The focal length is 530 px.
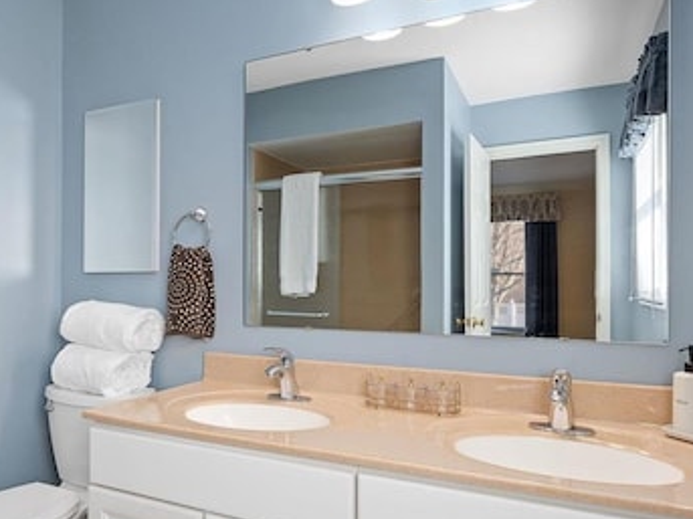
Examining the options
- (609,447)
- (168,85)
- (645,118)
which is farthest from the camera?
(168,85)

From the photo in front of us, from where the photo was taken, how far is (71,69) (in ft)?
7.24

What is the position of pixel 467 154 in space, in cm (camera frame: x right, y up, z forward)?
(33, 29, 156)

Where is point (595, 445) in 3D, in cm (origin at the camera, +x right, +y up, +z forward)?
(55, -42, 122)

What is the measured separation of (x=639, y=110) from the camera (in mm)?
1419

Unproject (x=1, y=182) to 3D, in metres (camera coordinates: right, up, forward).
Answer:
(-1.32, 0.29, 1.93)

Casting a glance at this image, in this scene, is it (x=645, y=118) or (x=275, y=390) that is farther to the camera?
(x=275, y=390)

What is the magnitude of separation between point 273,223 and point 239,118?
15.7 inches

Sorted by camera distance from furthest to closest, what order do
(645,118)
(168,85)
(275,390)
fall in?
(168,85), (275,390), (645,118)

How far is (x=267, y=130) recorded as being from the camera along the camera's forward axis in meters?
1.84

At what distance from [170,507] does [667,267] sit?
1.34 metres

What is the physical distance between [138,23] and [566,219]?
1726 mm

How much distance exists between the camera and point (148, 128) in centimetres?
202

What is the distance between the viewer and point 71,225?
2.16 m

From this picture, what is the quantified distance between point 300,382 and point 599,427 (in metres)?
0.85

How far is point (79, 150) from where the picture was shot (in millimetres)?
2167

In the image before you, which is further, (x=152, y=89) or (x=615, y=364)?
(x=152, y=89)

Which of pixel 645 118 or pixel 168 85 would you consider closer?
pixel 645 118

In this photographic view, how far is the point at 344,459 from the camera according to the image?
3.46 feet

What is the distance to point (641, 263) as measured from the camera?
1403 mm

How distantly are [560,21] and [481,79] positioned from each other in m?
0.23

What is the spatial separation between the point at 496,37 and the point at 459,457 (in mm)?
1133

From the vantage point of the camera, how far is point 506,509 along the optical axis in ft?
3.08
